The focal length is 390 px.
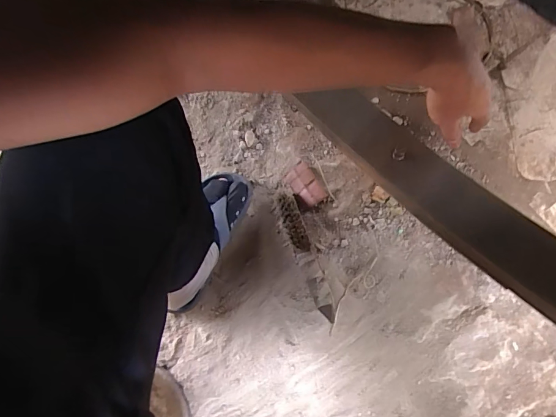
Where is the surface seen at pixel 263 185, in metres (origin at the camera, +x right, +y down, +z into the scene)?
(-0.024, -0.042, 0.720)

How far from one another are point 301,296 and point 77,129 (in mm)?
484

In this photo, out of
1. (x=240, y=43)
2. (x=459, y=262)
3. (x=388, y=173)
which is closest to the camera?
(x=240, y=43)

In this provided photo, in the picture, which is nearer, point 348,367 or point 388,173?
point 388,173

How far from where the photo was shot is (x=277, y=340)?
647 millimetres

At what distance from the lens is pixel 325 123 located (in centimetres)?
46.2

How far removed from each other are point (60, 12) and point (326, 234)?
51.7cm

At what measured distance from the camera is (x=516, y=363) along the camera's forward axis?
562mm

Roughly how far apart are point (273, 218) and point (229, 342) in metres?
0.220

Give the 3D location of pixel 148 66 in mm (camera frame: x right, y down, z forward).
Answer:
(-73, -81, 231)

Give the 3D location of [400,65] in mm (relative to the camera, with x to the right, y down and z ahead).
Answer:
(100, -117, 309)

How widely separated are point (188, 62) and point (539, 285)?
1.221 feet

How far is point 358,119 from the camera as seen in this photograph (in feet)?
1.486

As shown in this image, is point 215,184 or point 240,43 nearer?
point 240,43

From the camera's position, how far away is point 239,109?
755 mm

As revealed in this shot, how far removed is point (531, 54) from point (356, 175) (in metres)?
0.435

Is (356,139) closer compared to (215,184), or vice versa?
(356,139)

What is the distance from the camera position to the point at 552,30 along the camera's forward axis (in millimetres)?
711

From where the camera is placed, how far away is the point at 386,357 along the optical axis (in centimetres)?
61.0

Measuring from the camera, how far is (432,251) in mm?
627

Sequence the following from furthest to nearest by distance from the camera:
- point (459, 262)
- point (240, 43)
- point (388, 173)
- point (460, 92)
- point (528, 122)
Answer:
point (528, 122) → point (459, 262) → point (388, 173) → point (460, 92) → point (240, 43)

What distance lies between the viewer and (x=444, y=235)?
41.9cm

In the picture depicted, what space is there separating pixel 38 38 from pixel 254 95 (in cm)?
54.2
